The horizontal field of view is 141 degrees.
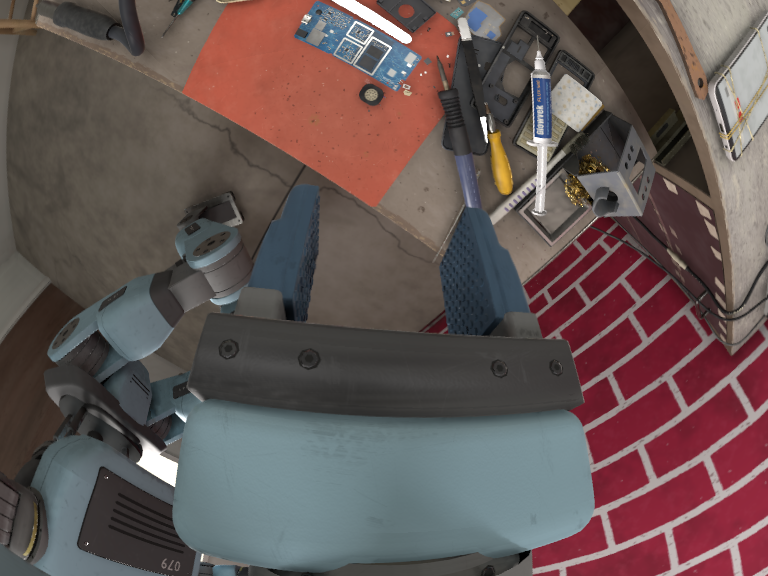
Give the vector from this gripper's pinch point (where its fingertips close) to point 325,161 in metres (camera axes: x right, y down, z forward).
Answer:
(-0.054, -0.091, 0.136)

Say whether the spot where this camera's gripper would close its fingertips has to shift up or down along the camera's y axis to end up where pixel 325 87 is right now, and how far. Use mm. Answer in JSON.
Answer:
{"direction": "up", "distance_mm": 145}

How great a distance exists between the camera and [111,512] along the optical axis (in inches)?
10.00

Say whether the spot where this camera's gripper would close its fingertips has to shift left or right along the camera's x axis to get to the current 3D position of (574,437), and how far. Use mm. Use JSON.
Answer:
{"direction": "right", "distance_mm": 44}

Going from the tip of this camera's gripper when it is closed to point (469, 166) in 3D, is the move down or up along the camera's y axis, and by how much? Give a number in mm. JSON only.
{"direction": "up", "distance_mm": 79}

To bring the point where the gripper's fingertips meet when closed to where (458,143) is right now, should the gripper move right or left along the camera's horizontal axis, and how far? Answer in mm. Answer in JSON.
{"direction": "right", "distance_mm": 60}

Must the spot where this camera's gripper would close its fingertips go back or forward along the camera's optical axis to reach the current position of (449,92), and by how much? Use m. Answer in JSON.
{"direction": "forward", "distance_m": 0.077}

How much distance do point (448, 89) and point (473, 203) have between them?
0.104 meters

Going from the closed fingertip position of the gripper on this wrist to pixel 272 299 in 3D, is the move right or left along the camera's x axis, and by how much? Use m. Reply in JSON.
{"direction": "left", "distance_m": 0.029}

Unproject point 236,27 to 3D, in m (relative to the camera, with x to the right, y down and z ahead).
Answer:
(-0.127, -0.224, 0.180)

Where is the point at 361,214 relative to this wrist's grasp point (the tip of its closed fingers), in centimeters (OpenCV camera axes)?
(-7.5, -21.9, 88.1)

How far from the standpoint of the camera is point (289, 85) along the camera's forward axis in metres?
0.220

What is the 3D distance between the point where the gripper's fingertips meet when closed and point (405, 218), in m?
0.181

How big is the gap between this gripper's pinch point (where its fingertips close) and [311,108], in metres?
0.179

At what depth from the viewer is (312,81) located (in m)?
0.219

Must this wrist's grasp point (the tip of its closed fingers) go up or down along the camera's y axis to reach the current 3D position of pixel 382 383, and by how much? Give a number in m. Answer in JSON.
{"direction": "down", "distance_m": 0.044}

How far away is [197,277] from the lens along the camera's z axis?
550 mm

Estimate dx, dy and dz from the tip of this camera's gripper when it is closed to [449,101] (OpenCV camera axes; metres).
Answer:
(0.050, -0.122, 0.082)
